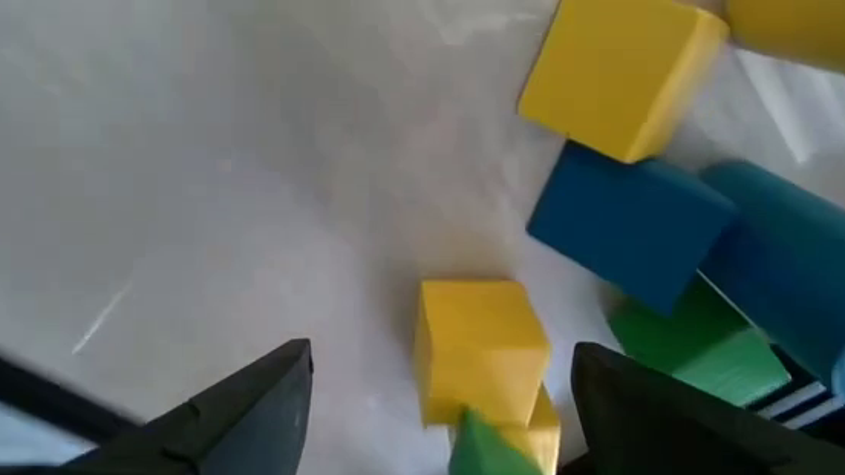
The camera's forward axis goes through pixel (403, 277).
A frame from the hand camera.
What translation vector, in cm, points from the camera to the teal cylinder? Axes: x right, y down, z forward. 8.6, 0.2, 10.1
